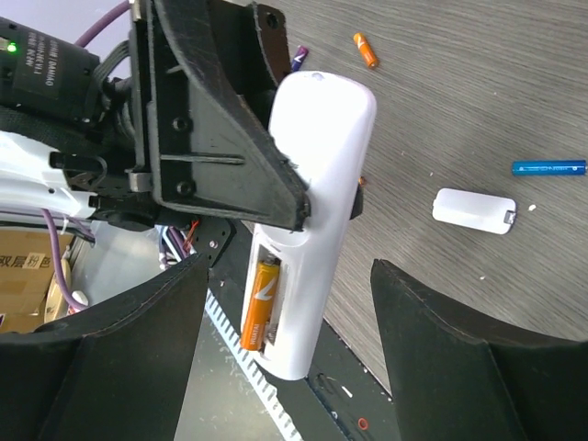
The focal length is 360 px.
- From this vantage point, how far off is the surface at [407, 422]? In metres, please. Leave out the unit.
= 0.102
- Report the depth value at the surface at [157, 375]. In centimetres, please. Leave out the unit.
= 9.6
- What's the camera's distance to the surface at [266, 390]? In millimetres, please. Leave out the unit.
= 394
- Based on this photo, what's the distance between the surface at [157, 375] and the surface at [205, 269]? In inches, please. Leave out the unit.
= 2.2
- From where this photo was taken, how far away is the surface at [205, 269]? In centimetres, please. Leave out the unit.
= 14.7
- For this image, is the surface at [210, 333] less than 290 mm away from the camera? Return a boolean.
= False
